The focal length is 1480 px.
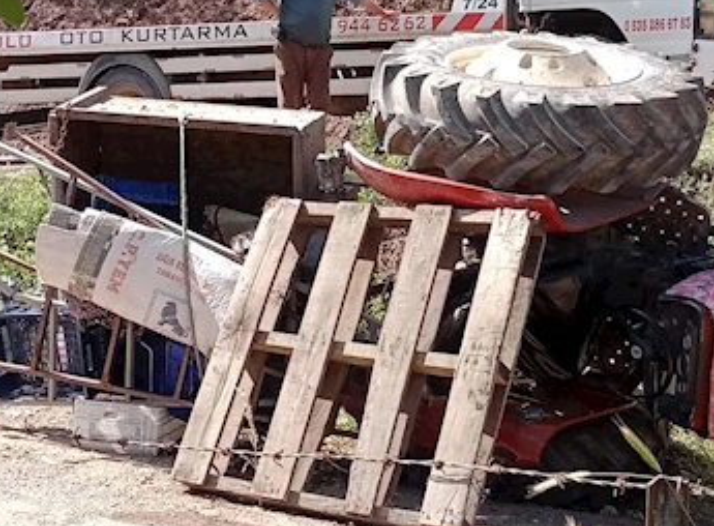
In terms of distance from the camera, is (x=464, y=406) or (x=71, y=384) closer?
(x=464, y=406)

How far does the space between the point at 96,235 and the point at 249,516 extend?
174cm

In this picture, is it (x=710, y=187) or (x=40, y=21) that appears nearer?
(x=710, y=187)

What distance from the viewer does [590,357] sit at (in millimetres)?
6075

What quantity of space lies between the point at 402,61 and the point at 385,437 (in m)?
1.80

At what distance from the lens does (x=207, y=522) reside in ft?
16.7

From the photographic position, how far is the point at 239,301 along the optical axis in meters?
5.84

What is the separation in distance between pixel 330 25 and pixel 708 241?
3746 mm

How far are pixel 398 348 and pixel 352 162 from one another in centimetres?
108

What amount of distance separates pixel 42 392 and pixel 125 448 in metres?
1.34

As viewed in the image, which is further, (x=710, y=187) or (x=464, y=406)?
(x=710, y=187)

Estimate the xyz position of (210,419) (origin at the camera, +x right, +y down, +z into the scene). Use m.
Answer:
(-0.53, 0.57, 5.58)

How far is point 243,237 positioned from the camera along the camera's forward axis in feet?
22.6

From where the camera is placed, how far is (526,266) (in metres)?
5.34

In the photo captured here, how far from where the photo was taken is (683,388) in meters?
5.32

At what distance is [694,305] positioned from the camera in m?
5.29

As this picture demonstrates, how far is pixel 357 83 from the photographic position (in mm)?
11876

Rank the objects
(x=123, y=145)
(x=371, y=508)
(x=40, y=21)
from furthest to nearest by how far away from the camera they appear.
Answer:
1. (x=40, y=21)
2. (x=123, y=145)
3. (x=371, y=508)

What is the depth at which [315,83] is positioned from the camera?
9916 mm

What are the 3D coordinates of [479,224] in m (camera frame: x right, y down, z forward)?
(0.46, -0.14, 5.54)

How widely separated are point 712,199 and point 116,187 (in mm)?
3761

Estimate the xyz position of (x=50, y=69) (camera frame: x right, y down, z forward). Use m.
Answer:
(-2.52, -1.61, 12.65)

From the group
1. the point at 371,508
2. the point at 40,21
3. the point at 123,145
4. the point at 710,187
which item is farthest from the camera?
the point at 40,21
